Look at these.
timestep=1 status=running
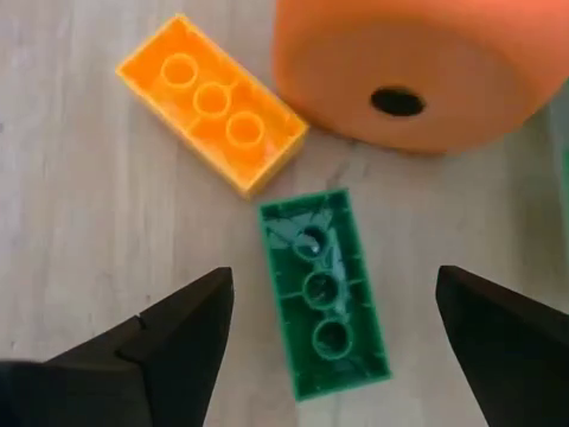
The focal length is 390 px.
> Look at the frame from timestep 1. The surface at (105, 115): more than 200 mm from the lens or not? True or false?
false
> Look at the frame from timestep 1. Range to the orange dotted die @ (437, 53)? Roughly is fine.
roughly 93 mm
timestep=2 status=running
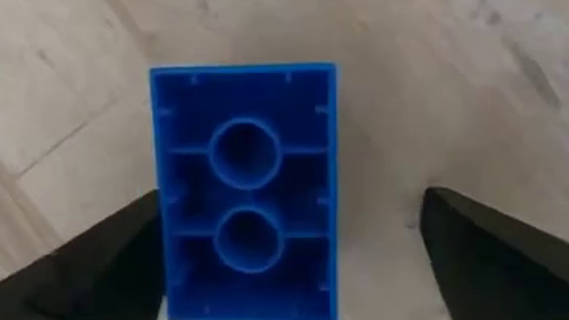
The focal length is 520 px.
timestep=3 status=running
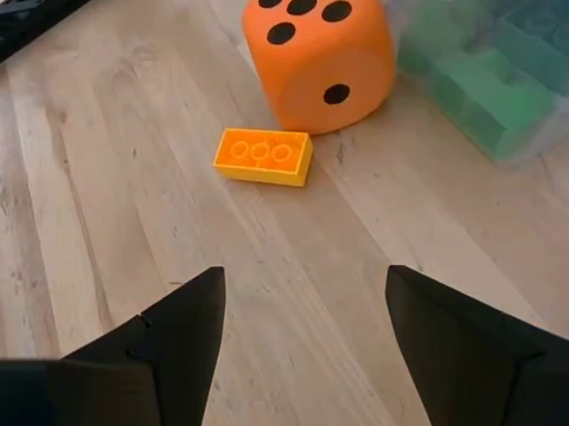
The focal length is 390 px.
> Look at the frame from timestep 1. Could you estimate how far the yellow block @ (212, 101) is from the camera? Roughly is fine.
roughly 138 mm
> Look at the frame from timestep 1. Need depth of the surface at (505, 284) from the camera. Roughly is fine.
roughly 151 mm
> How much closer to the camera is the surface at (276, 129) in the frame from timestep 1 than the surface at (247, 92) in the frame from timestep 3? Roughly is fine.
184 mm
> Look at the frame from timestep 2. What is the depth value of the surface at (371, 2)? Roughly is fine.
roughly 102 mm
